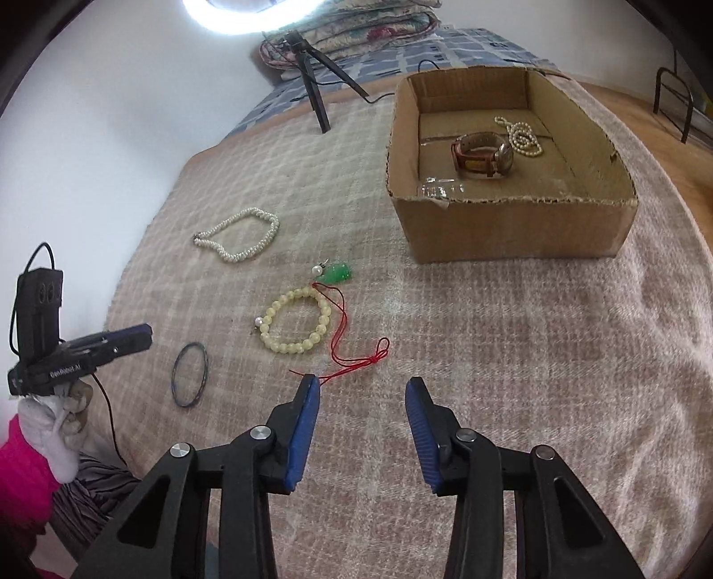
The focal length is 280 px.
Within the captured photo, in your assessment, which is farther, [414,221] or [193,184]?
[193,184]

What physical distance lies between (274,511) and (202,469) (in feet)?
0.428

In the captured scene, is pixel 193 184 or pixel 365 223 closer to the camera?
pixel 365 223

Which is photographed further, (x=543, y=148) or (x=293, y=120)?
(x=293, y=120)

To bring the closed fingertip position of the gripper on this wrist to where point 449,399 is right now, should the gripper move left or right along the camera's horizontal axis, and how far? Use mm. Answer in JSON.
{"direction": "right", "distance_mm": 52}

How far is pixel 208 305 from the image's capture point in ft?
0.881

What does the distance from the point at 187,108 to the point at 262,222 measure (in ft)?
2.345

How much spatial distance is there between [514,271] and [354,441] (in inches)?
6.09

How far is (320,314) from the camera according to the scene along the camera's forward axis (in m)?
0.210

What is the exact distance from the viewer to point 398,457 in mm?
144

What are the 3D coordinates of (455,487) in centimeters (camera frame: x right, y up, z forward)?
(2.7, -5.0, 6.3)

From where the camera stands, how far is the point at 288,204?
0.293 meters

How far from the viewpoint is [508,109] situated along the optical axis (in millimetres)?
240

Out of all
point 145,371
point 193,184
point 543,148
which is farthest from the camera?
point 193,184

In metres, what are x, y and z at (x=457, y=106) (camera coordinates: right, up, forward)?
(0.127, 0.262, 0.263)

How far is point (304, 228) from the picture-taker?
0.262 meters

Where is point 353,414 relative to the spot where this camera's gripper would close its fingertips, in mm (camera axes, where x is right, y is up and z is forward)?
(-5, -30, 36)

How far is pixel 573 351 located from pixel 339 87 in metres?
0.744

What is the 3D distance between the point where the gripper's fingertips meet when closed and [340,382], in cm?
5.2

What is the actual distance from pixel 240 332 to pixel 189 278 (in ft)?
0.501

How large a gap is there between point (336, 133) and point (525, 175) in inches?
11.02

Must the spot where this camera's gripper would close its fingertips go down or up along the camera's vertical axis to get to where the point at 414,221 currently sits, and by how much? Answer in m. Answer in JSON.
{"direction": "up", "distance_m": 0.089}

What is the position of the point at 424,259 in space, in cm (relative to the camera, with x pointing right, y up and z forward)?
(4.7, 3.6, 19.1)

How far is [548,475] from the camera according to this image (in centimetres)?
5.3

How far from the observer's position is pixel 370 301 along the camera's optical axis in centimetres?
19.7

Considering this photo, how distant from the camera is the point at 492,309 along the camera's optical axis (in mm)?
161

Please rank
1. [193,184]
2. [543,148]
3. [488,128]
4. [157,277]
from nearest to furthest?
1. [543,148]
2. [488,128]
3. [157,277]
4. [193,184]
